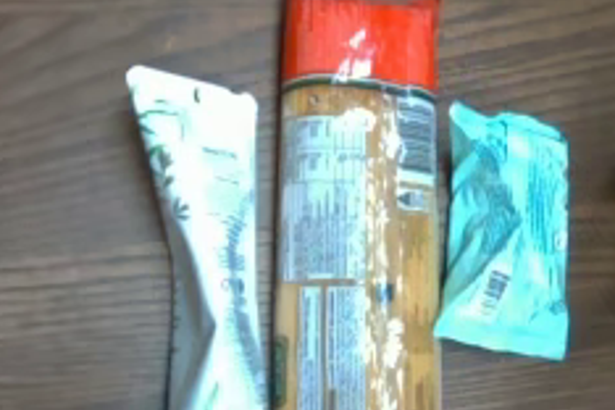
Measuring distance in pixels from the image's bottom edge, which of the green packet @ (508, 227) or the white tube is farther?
the white tube
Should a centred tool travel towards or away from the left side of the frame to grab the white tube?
towards
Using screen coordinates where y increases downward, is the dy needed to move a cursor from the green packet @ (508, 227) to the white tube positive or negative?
negative
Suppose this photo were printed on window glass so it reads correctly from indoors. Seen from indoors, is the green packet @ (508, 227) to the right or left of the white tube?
right
